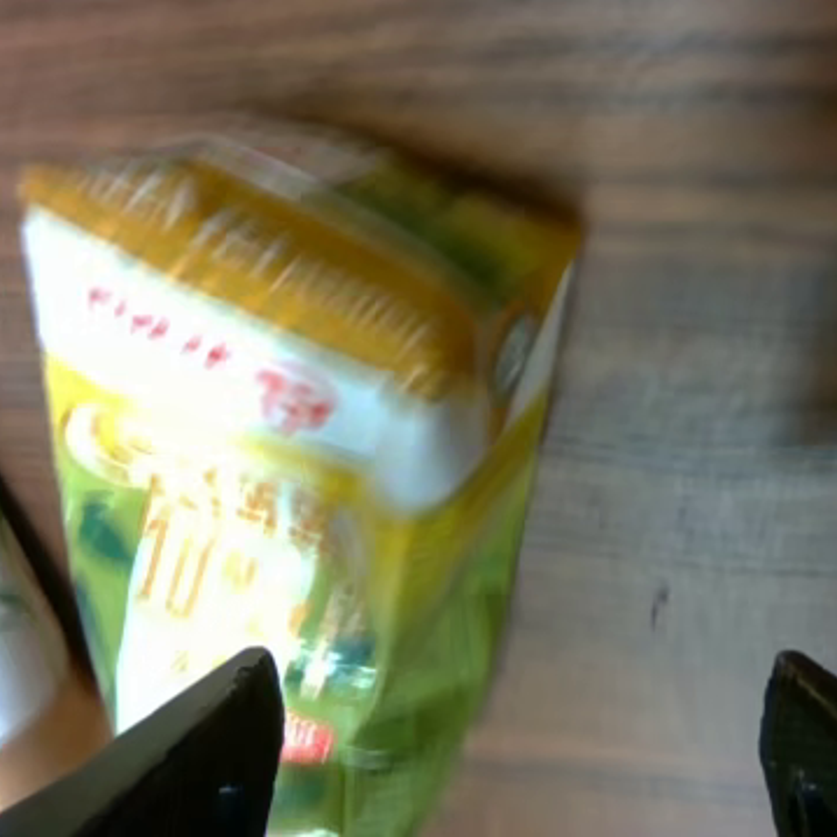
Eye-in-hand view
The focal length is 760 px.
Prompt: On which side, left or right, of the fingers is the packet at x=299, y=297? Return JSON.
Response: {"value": "left"}

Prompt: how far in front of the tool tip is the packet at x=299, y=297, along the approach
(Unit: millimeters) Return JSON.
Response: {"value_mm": 10}

